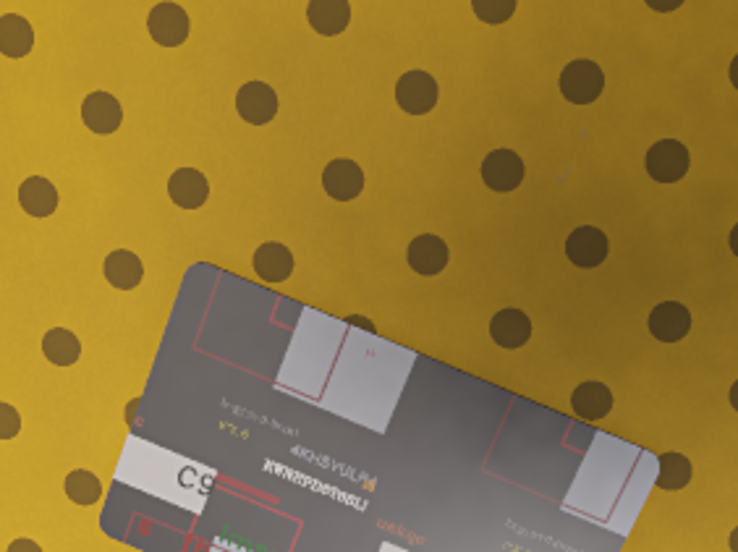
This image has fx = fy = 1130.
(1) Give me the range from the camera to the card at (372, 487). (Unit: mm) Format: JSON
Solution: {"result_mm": 192}
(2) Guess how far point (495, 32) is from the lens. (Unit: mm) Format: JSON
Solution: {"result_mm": 176}
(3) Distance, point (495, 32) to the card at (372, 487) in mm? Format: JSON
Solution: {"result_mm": 78}
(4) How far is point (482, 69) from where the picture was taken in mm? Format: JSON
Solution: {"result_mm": 177}
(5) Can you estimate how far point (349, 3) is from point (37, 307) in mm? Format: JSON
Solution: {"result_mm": 74}
